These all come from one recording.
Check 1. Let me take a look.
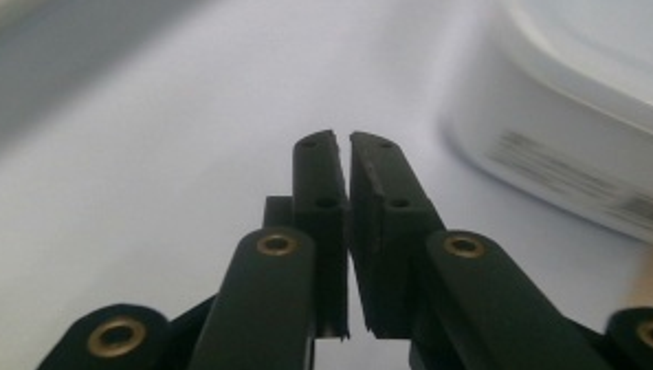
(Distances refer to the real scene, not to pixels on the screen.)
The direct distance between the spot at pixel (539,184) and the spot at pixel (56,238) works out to 162 millimetres.
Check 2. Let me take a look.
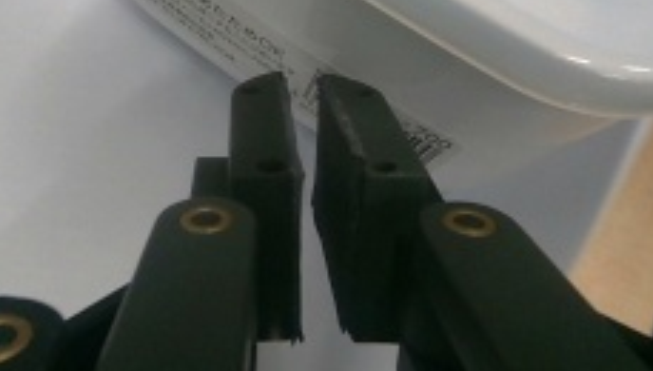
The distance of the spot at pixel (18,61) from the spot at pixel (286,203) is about 77 millimetres.
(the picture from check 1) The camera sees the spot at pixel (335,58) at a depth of 197 millimetres.
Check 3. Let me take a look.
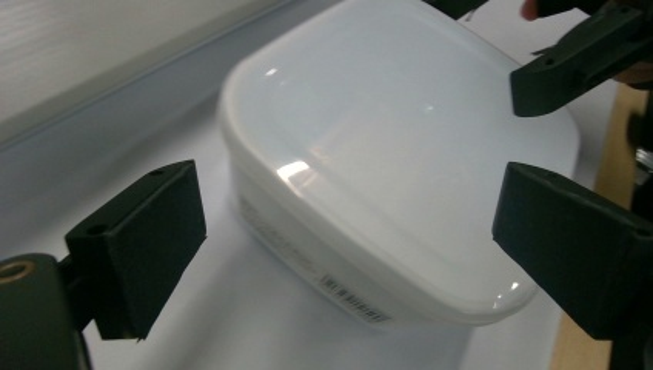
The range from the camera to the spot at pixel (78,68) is 147 millimetres.
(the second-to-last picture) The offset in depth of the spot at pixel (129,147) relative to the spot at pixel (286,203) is 41 millimetres.
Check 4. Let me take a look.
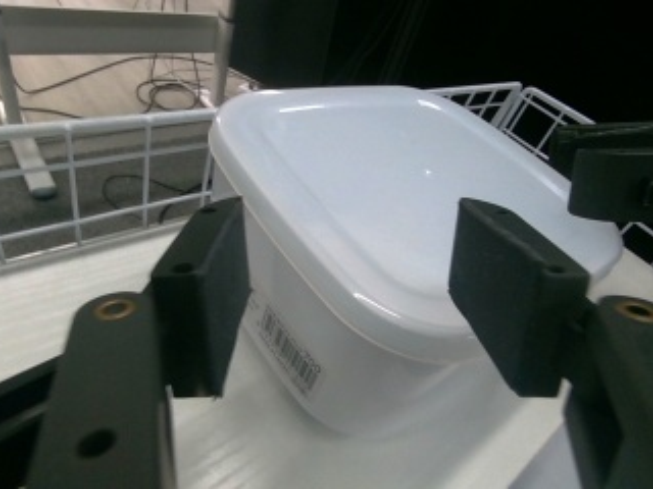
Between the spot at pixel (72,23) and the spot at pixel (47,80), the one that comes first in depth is the spot at pixel (72,23).
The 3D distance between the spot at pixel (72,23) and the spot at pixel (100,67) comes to 542 millimetres.
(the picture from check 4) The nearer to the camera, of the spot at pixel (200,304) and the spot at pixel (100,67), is the spot at pixel (200,304).
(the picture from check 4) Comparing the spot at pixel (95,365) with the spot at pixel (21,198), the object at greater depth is the spot at pixel (21,198).
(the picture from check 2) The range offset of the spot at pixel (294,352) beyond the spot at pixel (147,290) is 57 millimetres.
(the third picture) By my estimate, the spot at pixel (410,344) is 139 millimetres from the camera.
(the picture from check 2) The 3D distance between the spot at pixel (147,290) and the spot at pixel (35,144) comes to 71 millimetres.
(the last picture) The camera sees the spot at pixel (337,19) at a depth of 1416 millimetres.
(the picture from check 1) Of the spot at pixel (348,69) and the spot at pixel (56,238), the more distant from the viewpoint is the spot at pixel (348,69).
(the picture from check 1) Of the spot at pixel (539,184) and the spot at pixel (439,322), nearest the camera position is the spot at pixel (439,322).
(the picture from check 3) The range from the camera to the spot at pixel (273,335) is 128 millimetres.
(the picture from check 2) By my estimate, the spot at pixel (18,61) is 122 millimetres from the camera.
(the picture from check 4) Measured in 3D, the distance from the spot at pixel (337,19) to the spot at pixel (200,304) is 1531 millimetres.
